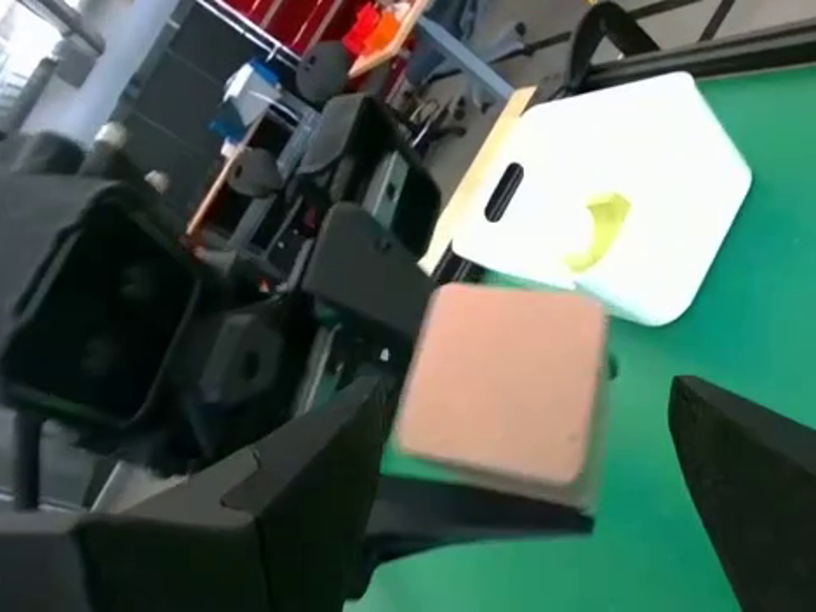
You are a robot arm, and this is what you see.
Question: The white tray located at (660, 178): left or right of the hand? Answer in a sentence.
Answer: From the hand's current position, the white tray located at (660, 178) is to the right.

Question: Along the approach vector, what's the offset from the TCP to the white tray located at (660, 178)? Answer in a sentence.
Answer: The approach depth from the fingertips to the white tray located at (660, 178) is about 22.7cm.

